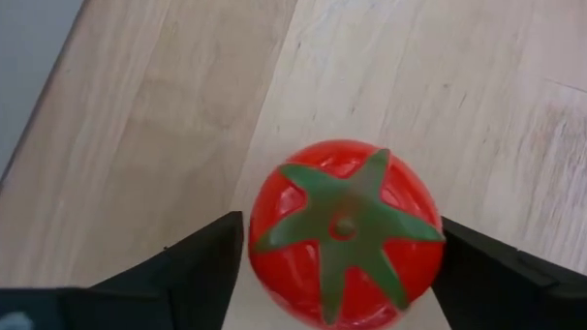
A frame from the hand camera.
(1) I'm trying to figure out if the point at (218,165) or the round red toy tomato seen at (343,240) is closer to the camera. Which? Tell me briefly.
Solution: That's the round red toy tomato seen at (343,240).
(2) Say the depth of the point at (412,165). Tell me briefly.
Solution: It's roughly 12.4 cm from the lens.
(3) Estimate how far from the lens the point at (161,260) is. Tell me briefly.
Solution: It's about 6.8 cm away.
